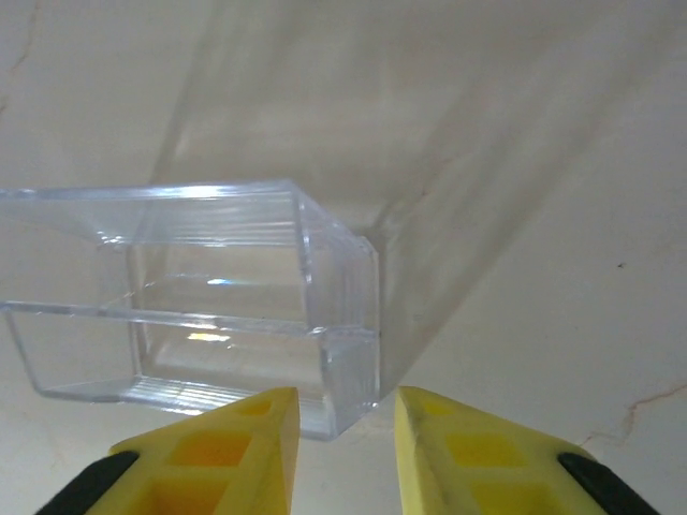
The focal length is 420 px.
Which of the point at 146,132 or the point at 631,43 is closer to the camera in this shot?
the point at 631,43

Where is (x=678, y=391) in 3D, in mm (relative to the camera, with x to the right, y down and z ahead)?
(101, 40, 125)

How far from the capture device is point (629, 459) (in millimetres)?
132

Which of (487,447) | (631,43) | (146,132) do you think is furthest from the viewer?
(146,132)

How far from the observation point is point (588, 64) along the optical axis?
0.388 ft

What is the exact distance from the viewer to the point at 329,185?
0.477ft

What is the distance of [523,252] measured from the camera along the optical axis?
0.131 metres

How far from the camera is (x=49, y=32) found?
0.549ft

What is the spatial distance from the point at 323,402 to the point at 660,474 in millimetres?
111

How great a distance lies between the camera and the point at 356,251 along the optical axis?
0.141 meters

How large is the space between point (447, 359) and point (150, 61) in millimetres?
153

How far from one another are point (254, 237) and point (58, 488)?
181 mm

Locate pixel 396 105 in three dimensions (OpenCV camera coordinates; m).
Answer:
(0.018, -0.049, 0.135)

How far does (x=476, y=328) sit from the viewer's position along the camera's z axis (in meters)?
0.139

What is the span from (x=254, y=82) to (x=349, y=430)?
0.131 m

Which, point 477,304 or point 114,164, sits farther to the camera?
point 114,164

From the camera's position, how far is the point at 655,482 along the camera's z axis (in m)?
0.131

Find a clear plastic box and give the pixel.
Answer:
(215, 302)
